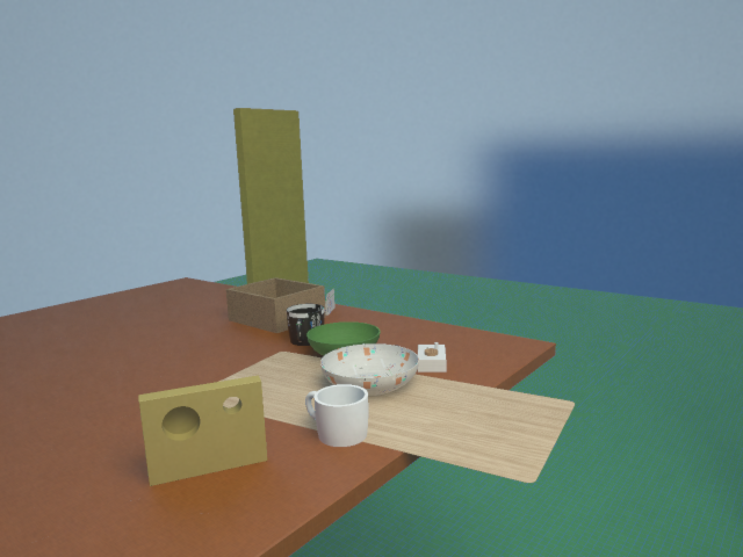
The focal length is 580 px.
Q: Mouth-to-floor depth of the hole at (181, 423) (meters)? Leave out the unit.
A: 0.019
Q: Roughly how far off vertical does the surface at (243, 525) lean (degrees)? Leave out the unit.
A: 90
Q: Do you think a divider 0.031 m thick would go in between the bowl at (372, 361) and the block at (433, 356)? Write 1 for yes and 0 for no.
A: 0
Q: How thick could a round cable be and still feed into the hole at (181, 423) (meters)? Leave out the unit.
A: 0.047
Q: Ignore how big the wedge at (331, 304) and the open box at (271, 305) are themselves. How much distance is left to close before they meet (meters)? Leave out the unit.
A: 0.012
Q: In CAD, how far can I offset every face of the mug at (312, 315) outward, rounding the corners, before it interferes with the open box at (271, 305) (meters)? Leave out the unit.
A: 0.059
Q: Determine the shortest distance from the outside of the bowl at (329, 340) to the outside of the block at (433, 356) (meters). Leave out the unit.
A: 0.082
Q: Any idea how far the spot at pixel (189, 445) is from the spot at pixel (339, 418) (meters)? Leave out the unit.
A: 0.205
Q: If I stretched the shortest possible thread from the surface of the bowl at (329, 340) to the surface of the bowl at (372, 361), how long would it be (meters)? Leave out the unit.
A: 0.011
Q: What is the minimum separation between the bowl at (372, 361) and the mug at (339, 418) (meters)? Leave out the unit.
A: 0.067
